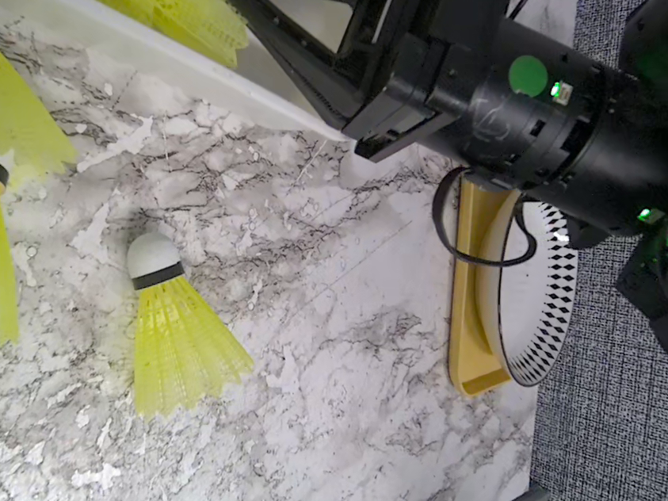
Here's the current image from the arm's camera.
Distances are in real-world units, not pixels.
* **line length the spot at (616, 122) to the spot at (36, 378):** 0.259 m.
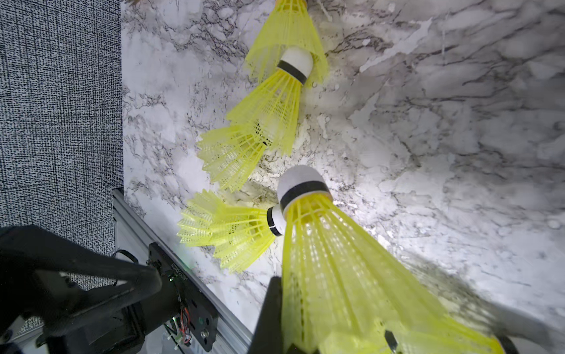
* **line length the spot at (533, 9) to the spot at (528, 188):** 0.086 m.
